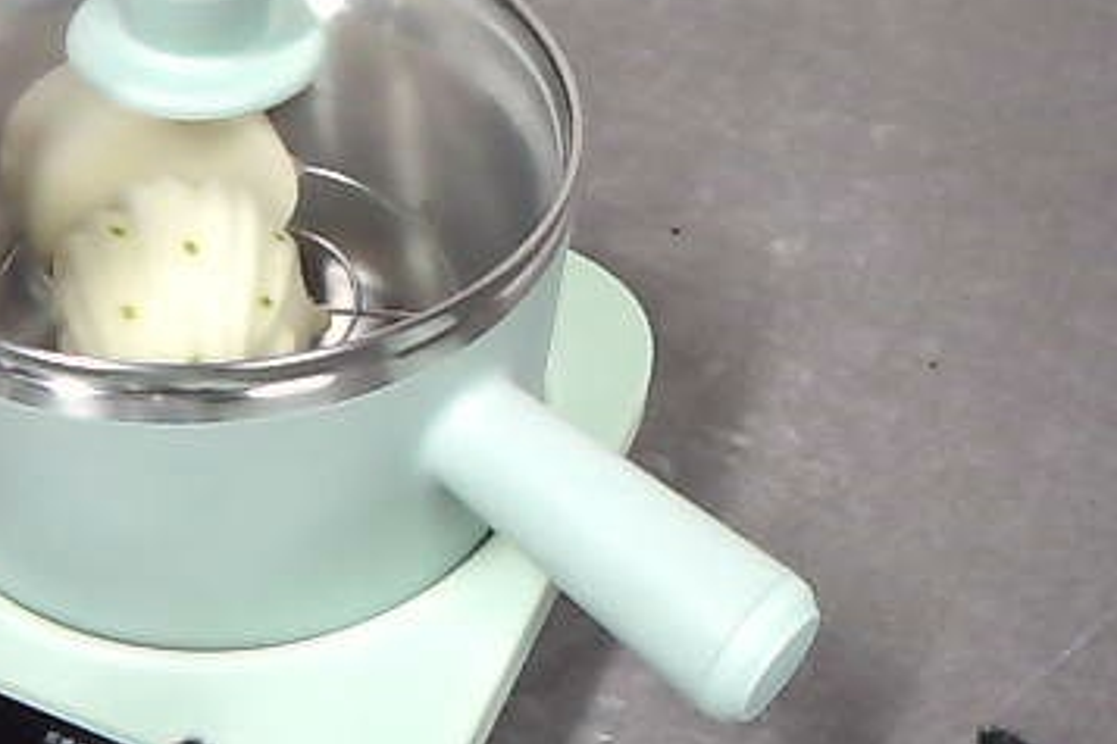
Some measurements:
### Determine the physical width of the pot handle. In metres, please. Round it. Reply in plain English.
My estimate is 0.03 meters.

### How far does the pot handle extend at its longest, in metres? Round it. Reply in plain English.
I'd say 0.08 meters.

